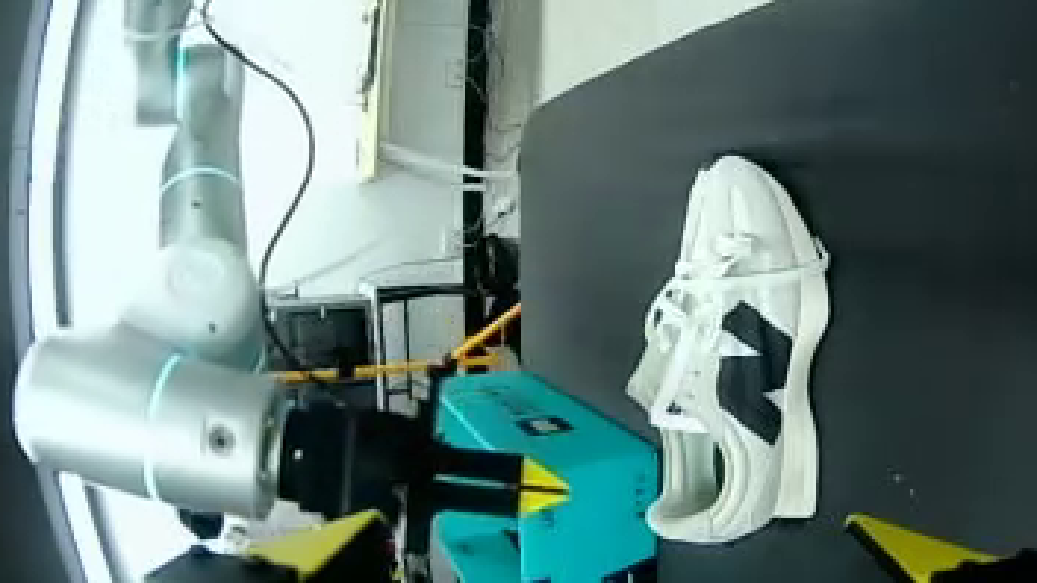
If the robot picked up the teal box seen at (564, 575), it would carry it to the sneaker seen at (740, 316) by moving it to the right in the frame.
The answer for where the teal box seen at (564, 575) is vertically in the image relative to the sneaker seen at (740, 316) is down.
